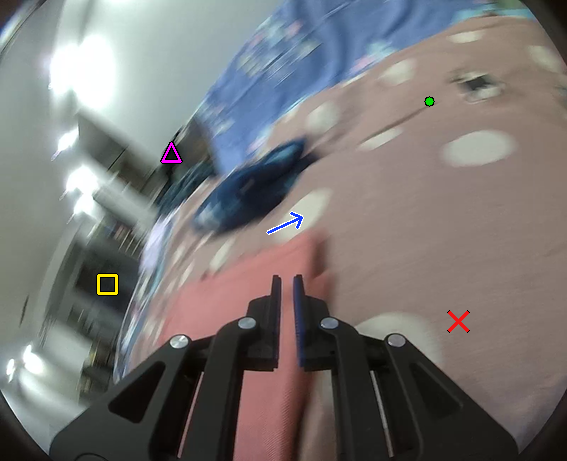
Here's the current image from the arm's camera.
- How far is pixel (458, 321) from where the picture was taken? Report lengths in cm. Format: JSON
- {"result_cm": 7.9}
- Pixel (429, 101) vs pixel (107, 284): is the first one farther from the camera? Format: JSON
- {"result": false}
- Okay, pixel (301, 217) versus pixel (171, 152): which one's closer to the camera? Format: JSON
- {"result": "pixel (301, 217)"}
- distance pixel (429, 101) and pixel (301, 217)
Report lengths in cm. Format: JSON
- {"result_cm": 29.7}
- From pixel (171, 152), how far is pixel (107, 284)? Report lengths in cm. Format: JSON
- {"result_cm": 395.9}
